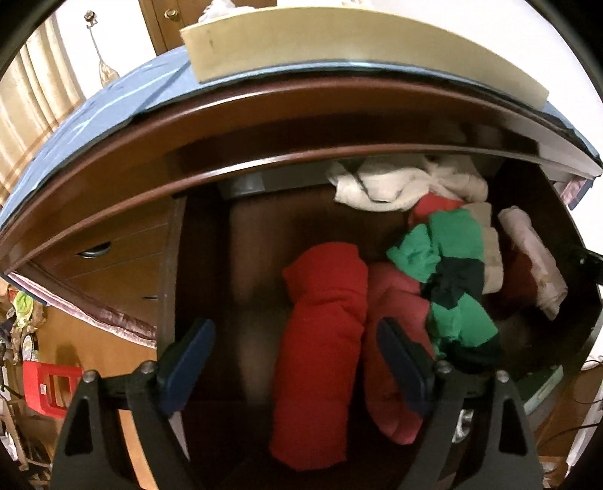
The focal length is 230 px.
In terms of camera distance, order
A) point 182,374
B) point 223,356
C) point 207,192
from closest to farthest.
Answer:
1. point 182,374
2. point 223,356
3. point 207,192

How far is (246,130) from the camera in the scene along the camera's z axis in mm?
98

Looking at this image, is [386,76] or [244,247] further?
[244,247]

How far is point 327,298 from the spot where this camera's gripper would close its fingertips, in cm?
2.3

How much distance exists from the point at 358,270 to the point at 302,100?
106 mm

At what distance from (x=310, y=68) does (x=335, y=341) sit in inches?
5.40

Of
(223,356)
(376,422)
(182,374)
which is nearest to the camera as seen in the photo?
(182,374)

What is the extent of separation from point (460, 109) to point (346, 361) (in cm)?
15.9

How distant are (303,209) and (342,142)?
0.11m

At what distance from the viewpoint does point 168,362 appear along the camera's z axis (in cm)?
7.1

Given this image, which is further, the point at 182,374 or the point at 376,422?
the point at 376,422

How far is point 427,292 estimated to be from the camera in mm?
140

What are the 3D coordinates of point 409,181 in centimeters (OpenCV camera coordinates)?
(10.1, -6.8, 17.7)

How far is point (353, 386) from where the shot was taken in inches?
4.69

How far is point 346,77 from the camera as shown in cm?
7.6

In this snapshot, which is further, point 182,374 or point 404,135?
point 404,135

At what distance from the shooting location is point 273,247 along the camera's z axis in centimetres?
20.7

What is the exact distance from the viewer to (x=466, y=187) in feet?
0.53

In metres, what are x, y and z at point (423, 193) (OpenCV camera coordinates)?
(0.114, -0.057, 0.175)

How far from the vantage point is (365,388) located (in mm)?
116

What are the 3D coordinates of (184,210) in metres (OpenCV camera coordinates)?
(-0.073, -0.031, 0.137)

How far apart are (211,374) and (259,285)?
8.4 centimetres

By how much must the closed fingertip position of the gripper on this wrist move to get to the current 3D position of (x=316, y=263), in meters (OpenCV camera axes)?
(0.015, -0.031, 0.019)

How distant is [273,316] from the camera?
0.18 metres

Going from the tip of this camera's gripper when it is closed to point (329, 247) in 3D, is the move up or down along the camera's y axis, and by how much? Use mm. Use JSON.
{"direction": "up", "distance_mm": 42}

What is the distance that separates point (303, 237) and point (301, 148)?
3.89 inches

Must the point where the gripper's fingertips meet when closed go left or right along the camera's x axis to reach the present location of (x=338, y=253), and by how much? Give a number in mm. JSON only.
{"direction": "right", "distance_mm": 29}
